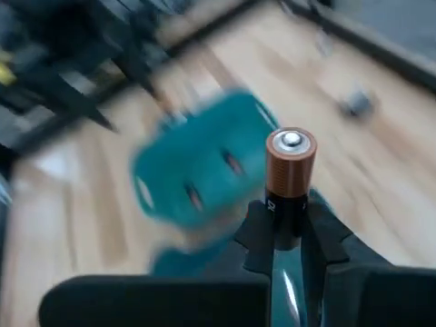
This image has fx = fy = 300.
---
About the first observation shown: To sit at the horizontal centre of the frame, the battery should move left.
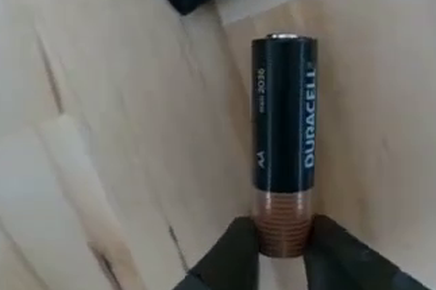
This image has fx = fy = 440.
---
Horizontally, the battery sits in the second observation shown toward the right.
